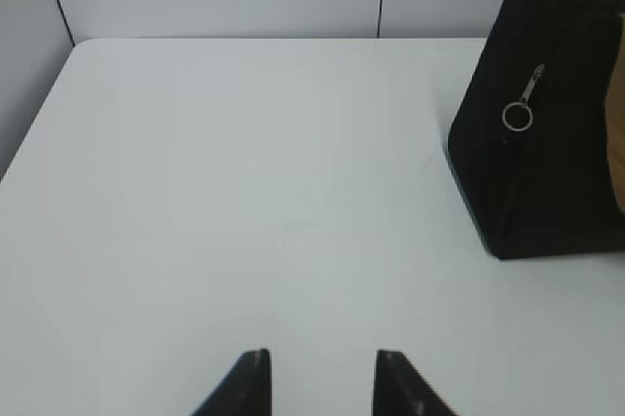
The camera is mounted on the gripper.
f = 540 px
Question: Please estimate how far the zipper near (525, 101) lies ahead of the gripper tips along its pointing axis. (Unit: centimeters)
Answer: 29.6

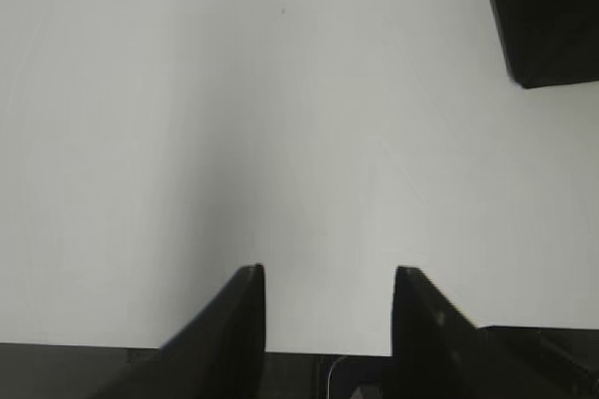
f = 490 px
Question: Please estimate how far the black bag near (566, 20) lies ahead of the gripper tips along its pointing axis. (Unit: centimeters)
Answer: 23.5

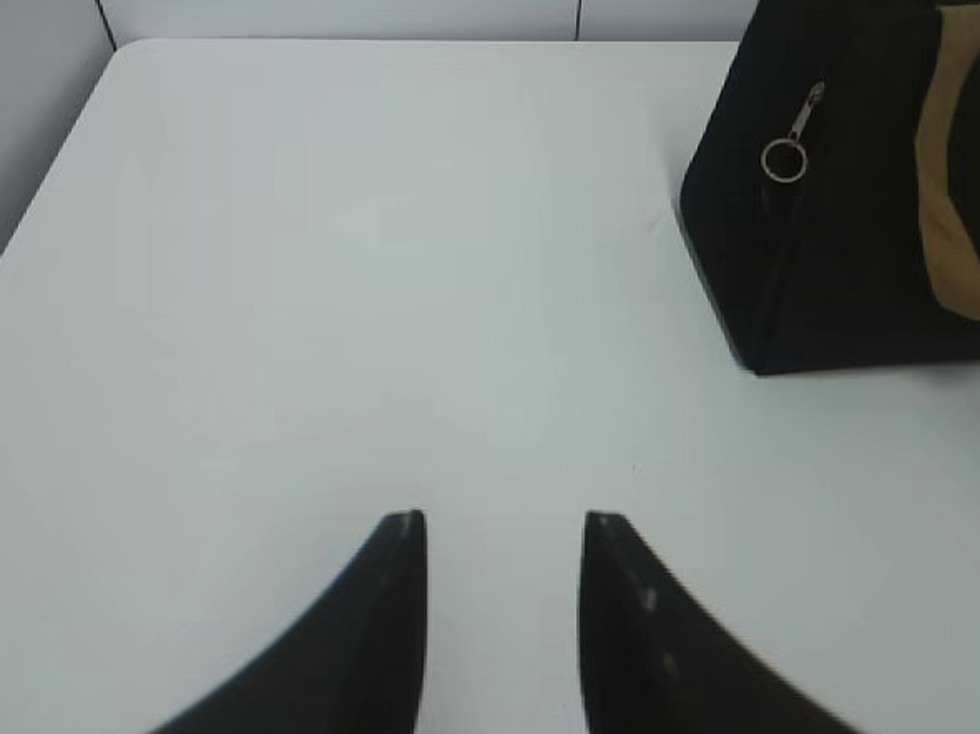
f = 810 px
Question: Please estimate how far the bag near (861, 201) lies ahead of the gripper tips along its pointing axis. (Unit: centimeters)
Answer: 27.9

